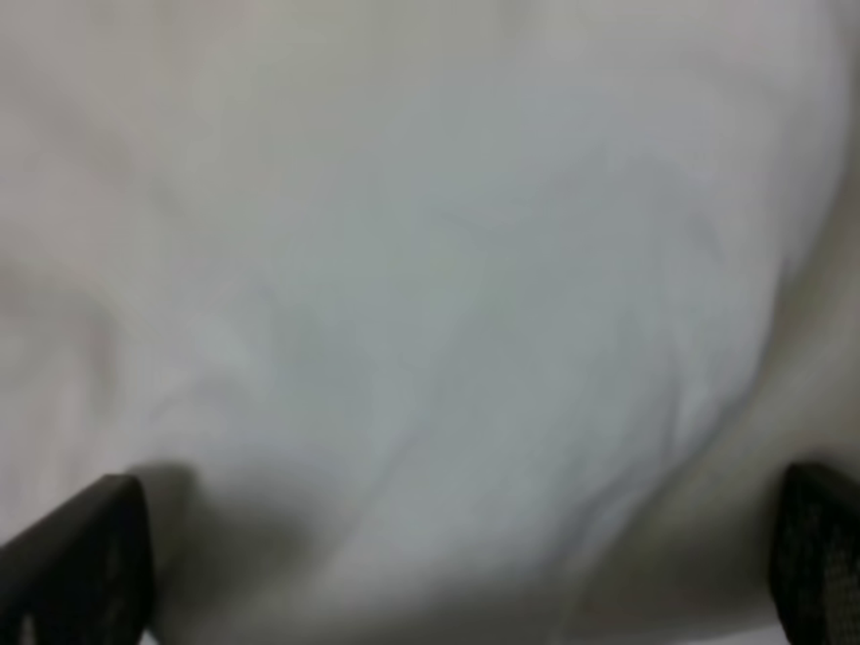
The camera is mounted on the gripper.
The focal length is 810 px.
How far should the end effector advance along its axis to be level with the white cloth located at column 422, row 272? 0.018 meters.
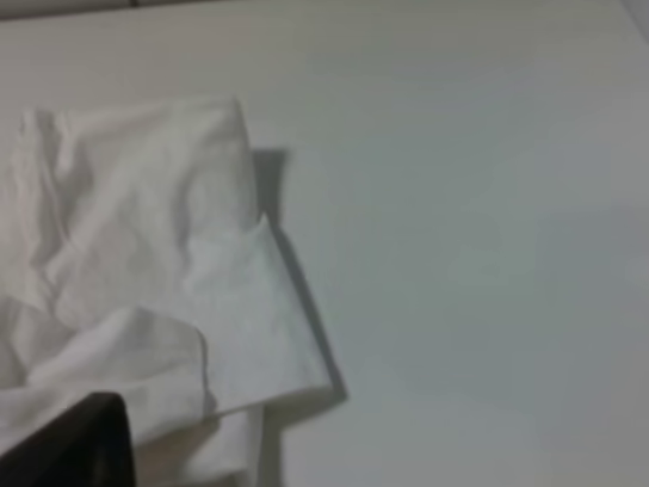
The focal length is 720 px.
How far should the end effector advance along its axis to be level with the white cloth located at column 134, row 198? 0.352 meters.
